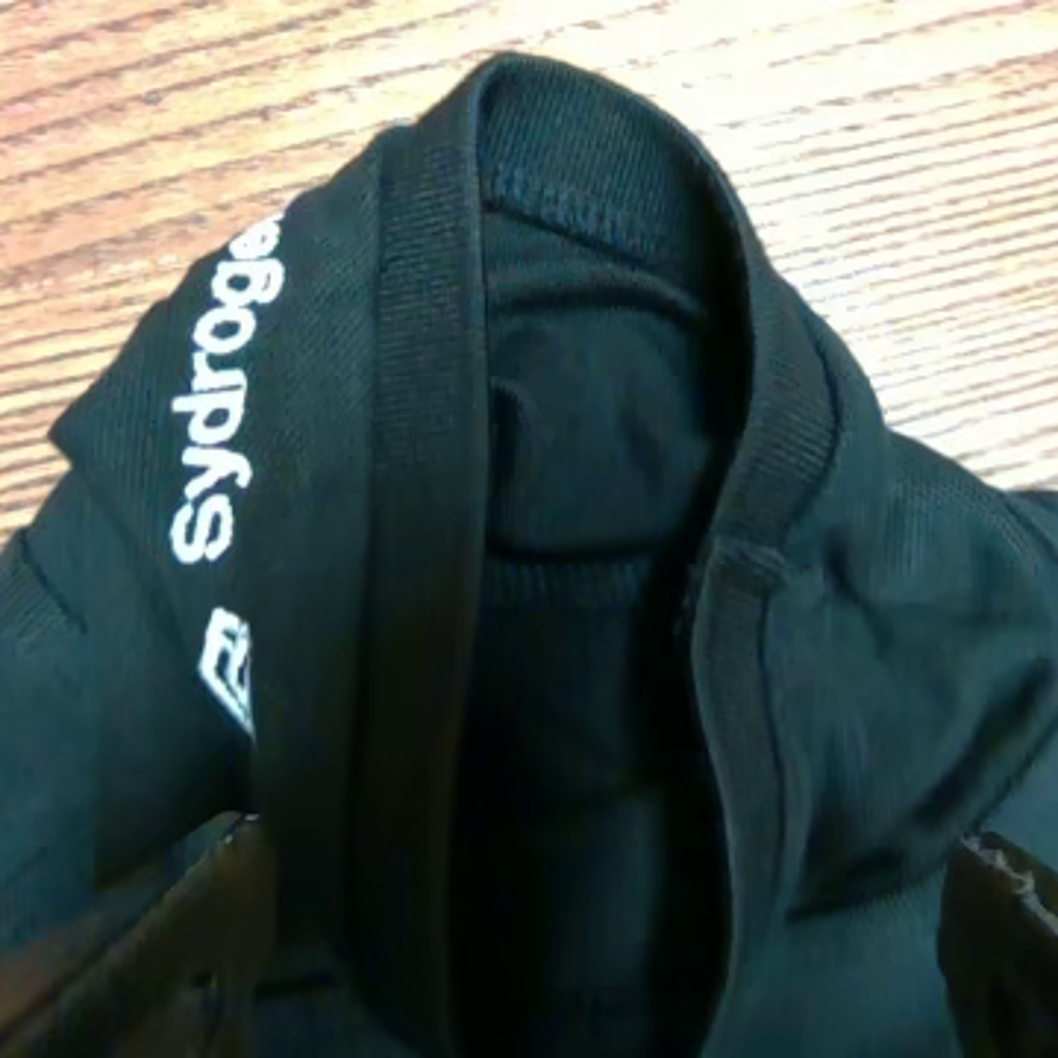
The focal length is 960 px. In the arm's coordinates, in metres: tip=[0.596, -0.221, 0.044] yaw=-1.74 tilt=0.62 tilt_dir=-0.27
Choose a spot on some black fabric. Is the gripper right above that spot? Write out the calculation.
Black fabric: at (686, 656)
Spot straight below the gripper: (592, 826)
Offset right in the image ≈ 0.011 m
Offset up in the image ≈ 0.021 m
Image right, in the arm's axes = (cos(yaw), sin(yaw)) = (cos(-1.74), sin(-1.74)) = (-0.168, -0.986)
Image up, in the arm's axes = (-sin(yaw), cos(yaw)) = (0.986, -0.168)
Move = offset right × image right + offset up × image up = 0.011 × (-0.168, -0.986) + 0.021 × (0.986, -0.168) = (0.019, -0.014) m
Goal = tip + move = (0.596, -0.221) + (0.019, -0.014) = (0.615, -0.235) m
Distance to move = √(0.019² + (-0.014)²) = 0.024 m
Lined up (within 0.02 m)? 0.024 ≥ 0.02, so no
